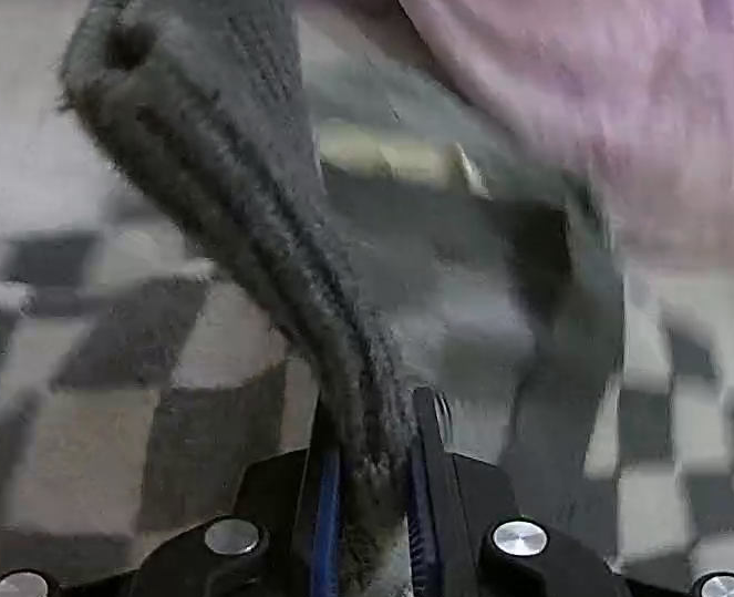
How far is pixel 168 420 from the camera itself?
0.839 ft

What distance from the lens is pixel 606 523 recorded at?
0.29 meters

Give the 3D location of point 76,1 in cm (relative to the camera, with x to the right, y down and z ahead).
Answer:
(-19.2, -19.1, 38.5)

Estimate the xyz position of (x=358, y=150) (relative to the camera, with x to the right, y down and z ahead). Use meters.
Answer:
(-0.005, -0.077, 0.345)

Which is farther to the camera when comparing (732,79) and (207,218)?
(732,79)

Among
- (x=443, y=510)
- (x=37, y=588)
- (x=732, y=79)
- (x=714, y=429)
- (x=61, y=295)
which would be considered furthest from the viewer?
(x=732, y=79)

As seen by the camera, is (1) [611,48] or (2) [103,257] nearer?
(2) [103,257]

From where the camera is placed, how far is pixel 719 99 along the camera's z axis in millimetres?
415

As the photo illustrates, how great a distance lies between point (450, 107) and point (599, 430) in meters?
0.20

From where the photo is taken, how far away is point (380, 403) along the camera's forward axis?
90 mm

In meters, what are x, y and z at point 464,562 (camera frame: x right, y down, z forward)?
(0.011, 0.032, 0.076)

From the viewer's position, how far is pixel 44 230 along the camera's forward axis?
29.5 centimetres

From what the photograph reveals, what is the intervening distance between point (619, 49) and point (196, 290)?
1.062 ft

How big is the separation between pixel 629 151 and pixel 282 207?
40.3 cm

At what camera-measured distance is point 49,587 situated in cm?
6.5

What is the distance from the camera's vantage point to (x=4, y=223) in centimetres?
29.1

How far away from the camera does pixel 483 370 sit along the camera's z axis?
0.982 feet

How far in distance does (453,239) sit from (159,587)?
282mm

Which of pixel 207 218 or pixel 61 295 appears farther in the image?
pixel 61 295

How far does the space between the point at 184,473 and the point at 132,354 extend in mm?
56

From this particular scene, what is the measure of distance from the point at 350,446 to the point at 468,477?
0.02m

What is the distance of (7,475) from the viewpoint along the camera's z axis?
0.772 ft

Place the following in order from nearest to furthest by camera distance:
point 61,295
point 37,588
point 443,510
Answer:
point 37,588, point 443,510, point 61,295
